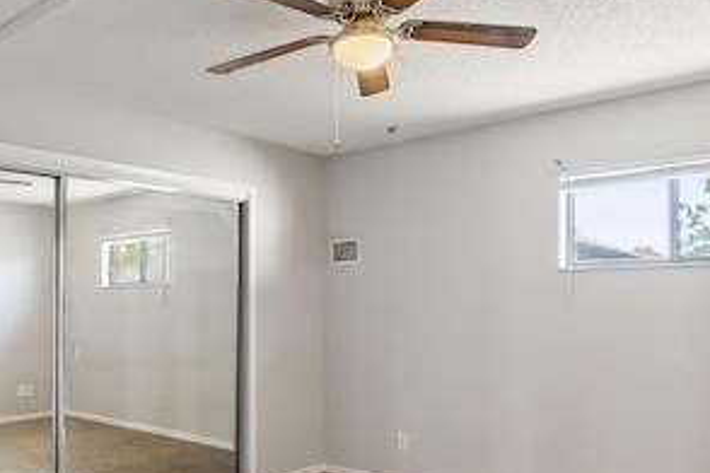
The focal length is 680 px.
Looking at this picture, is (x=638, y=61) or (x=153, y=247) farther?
(x=153, y=247)

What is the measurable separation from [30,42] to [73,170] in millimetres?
895

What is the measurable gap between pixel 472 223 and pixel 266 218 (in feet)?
4.70

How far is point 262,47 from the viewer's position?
10.2 ft

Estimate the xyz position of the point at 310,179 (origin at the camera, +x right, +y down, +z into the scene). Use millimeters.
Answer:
(-343, -413, 5184)

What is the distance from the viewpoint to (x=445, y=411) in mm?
4439

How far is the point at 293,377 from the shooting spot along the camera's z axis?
193 inches

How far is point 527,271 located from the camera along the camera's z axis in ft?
13.6

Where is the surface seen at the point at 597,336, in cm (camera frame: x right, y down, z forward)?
(136, 57, 383)

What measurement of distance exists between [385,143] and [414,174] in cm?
32

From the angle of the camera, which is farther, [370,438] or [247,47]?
[370,438]

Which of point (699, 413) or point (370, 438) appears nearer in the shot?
point (699, 413)

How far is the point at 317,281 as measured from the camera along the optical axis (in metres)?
5.18

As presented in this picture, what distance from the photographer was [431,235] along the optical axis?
15.1ft

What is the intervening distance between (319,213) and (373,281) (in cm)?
71

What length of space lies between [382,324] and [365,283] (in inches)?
13.2

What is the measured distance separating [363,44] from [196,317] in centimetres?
282

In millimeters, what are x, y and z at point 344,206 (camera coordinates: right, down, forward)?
(-88, -212, 5149)

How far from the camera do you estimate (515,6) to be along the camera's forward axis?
2692 mm

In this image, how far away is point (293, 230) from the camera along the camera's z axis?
501 cm

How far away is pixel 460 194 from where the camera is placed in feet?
14.7

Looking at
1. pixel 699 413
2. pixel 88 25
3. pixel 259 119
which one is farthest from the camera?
pixel 259 119

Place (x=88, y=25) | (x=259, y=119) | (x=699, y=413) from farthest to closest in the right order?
(x=259, y=119)
(x=699, y=413)
(x=88, y=25)
